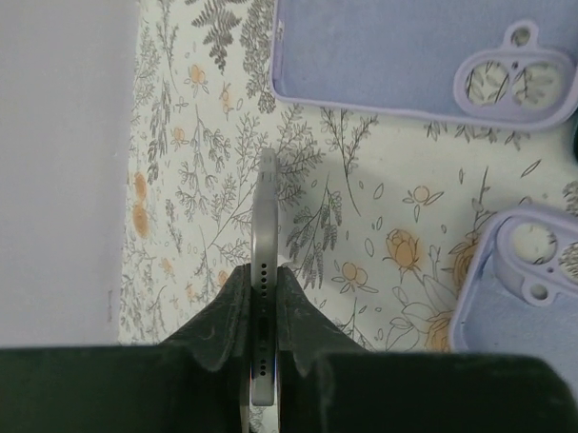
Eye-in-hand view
I'd like to know which is nearer the camera: the spot at pixel (x=459, y=188) or the spot at pixel (x=129, y=117). Answer in a sentence.
Answer:
That's the spot at pixel (x=459, y=188).
I'd like to know which is nearer the camera: the spot at pixel (x=456, y=393) or the spot at pixel (x=497, y=186). Answer in a sentence.
Answer:
That's the spot at pixel (x=456, y=393).
I'd like to know which is nearer the camera: the spot at pixel (x=527, y=46) or the spot at pixel (x=251, y=308). Answer in a sentence.
Answer:
That's the spot at pixel (x=251, y=308).
is the camera less than 10 in away from the spot at pixel (x=32, y=331)
Reply YES or NO.
Answer:
NO
Please determine how far apart the spot at pixel (x=251, y=308) and the spot at pixel (x=129, y=117) are. Answer in a sentence.
Answer:
I get 14.5 in.
Tell me how far it is between the spot at pixel (x=32, y=331) and the spot at pixel (x=456, y=393). Tell me briefly.
Answer:
Looks like 23.5 in.
